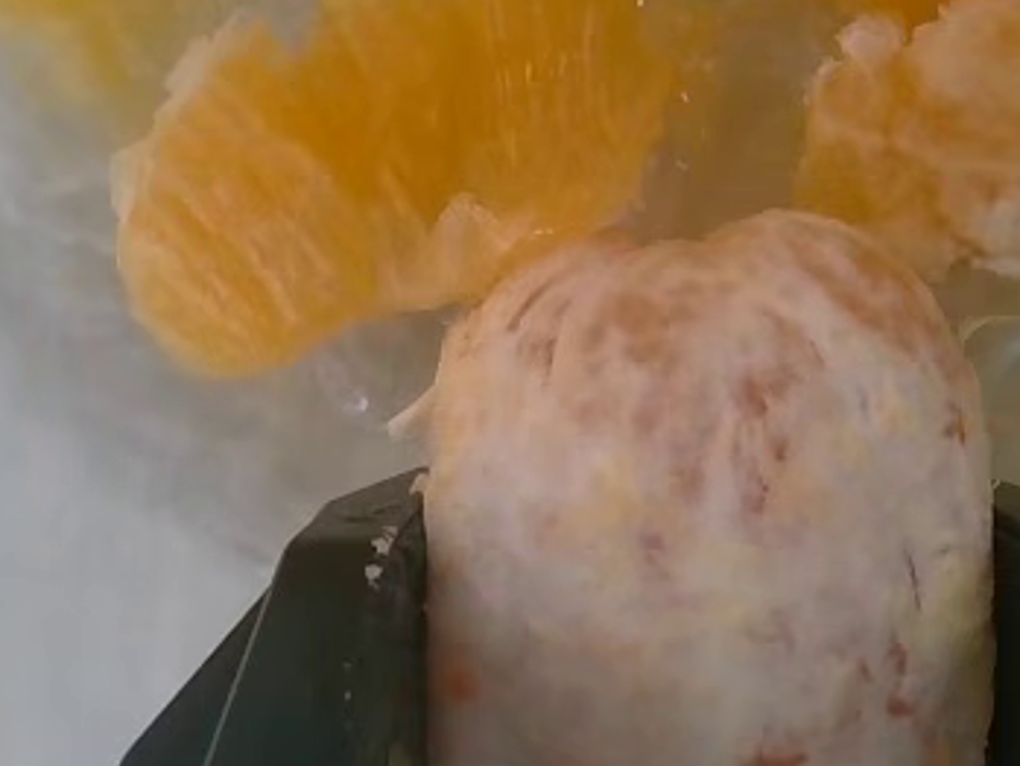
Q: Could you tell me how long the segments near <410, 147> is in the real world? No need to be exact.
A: 42 mm.
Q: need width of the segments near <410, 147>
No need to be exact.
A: 23 mm.
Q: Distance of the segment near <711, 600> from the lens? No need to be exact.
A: 68 mm.
